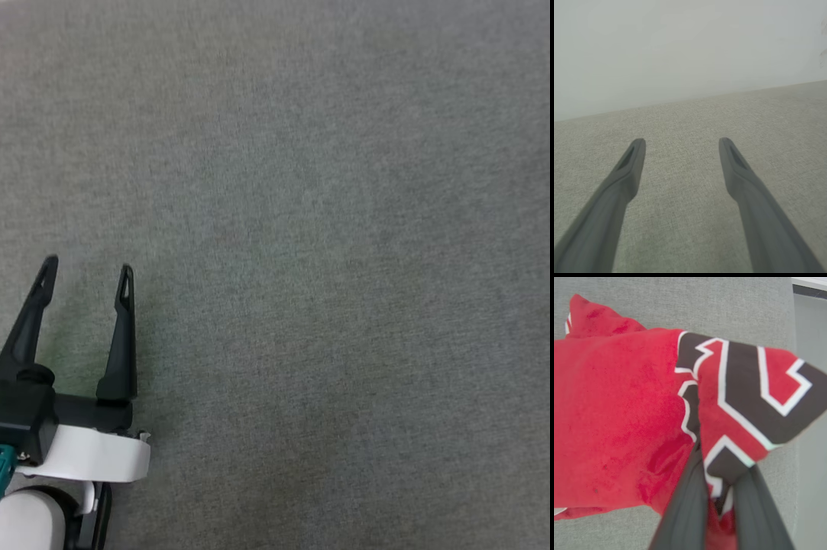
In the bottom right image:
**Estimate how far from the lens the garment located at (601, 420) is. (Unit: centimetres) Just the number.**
11.1

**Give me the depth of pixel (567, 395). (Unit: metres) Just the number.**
0.115

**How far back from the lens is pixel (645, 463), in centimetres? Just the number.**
11.2

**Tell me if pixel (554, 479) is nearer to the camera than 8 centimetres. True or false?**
False

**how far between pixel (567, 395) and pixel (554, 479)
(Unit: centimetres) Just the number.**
5.0

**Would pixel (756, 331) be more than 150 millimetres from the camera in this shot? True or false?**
True

